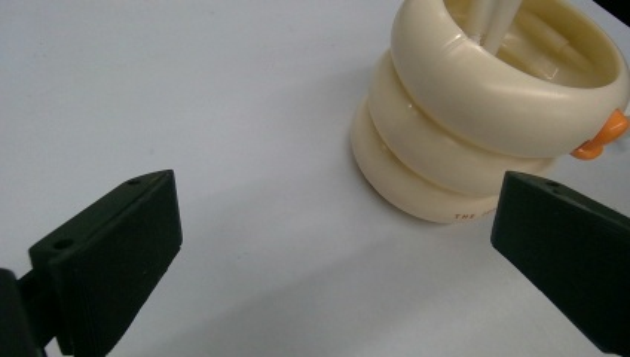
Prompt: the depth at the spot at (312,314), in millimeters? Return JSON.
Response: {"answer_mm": 149}

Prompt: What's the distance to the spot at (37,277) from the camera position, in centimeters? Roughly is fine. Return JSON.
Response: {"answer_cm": 5}

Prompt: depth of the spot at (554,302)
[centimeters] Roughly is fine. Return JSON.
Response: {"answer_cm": 8}

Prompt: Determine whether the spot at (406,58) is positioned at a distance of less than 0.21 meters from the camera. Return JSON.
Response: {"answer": true}

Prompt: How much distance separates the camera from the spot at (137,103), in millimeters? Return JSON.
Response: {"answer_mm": 194}

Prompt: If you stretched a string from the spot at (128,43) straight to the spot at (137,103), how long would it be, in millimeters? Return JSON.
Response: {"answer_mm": 56}

